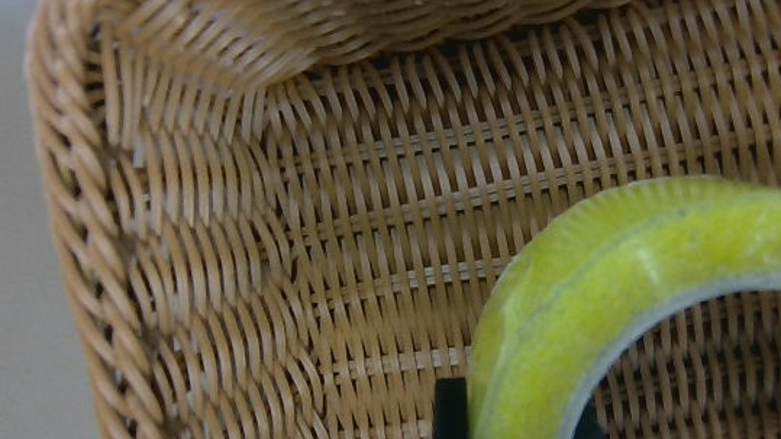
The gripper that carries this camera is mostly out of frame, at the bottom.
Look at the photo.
Seen from the wrist camera, the tape seen at <644, 251> sits off the gripper axis vertically, at 5 cm up.
To bring the tool in line with the tape seen at <644, 251>, nudge it right.
